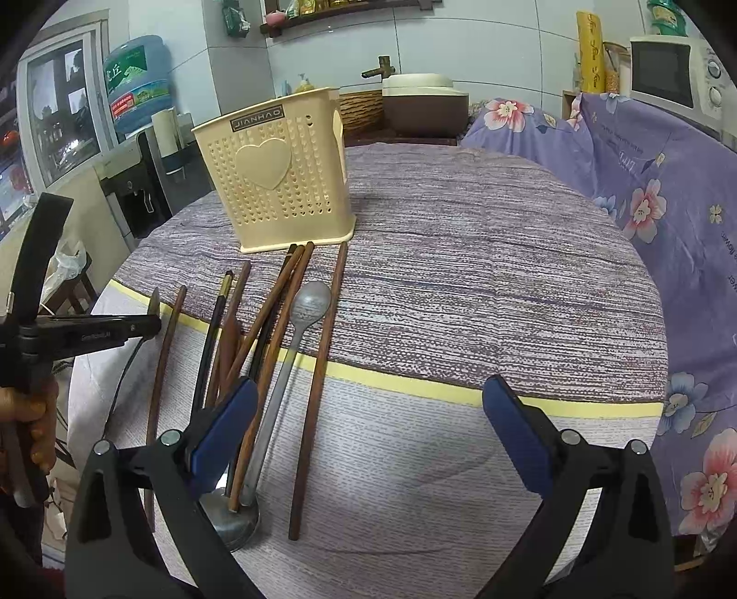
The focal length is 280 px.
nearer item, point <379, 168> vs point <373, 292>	point <373, 292>
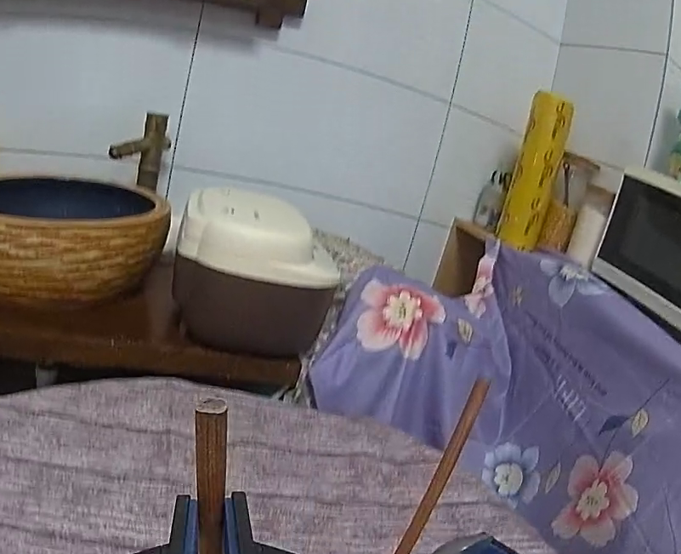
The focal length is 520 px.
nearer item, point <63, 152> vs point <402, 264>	point <63, 152>
